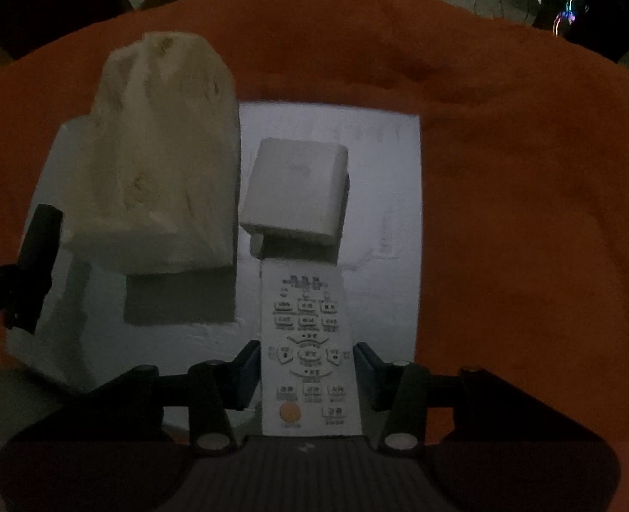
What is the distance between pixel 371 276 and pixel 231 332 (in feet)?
0.335

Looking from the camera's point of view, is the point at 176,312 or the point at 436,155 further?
the point at 436,155

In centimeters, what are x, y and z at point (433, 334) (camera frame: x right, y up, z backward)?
(8.9, -5.8, -22.4)

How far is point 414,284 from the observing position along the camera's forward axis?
0.210 metres

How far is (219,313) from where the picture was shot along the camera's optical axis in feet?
0.692

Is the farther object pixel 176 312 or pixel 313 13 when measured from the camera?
pixel 313 13

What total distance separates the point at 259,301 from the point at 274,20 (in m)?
0.328

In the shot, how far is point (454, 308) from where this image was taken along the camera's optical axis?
227mm

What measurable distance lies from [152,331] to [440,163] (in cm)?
26.7

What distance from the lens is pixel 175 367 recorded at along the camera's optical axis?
198mm

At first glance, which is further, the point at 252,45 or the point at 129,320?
the point at 252,45

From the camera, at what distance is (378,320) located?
0.206 m

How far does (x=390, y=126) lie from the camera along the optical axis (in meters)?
0.234

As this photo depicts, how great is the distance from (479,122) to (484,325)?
19.0 cm

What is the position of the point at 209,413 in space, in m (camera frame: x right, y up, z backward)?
(-0.025, -0.037, -0.066)

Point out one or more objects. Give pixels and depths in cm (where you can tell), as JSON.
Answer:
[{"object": "tray", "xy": [387, 200], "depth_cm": 22.2}, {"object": "white remote control", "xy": [310, 328]}, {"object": "orange cloth", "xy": [524, 200], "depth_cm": 24.2}, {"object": "tissue pack", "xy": [164, 157]}, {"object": "white square box", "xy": [297, 191], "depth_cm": 19.0}]

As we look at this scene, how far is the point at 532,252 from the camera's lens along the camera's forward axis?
0.231m

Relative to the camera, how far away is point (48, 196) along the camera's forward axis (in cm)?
24.3
